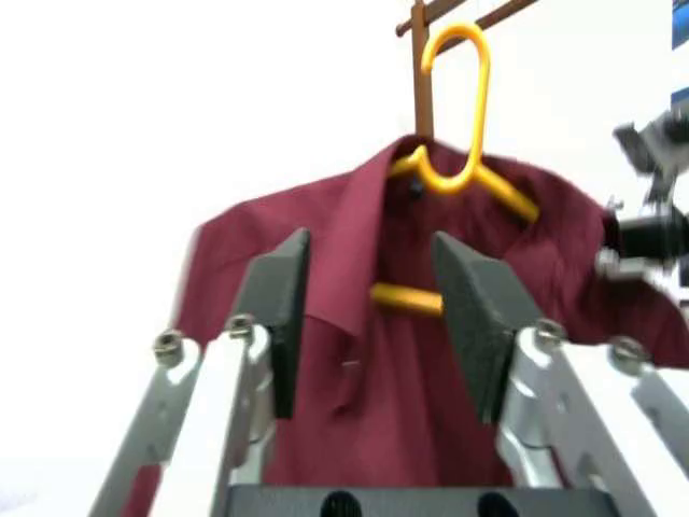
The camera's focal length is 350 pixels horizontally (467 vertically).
### Depth of the spot at pixel x=20, y=306 from the viewer (inches)?
approximately 22.0 inches

### Depth reading at the spot at pixel x=72, y=278 (inches)?
approximately 23.4 inches

### Depth of the spot at pixel x=42, y=330 from the viewer (inches)?
approximately 22.5 inches

### Please compute the straight-line distance between the spot at pixel x=64, y=375 and the spot at pixel x=20, y=306. (in inches)
approximately 4.2 inches

### How far does the camera sit from the spot at pixel x=64, y=375 (inches)?
approximately 23.1 inches

### Please tell me the depth of the spot at pixel x=137, y=278 as seen from the camera. (in inches)
approximately 25.5 inches

### camera to the spot at pixel x=177, y=260 distance pls
(in inches)
approximately 26.9 inches

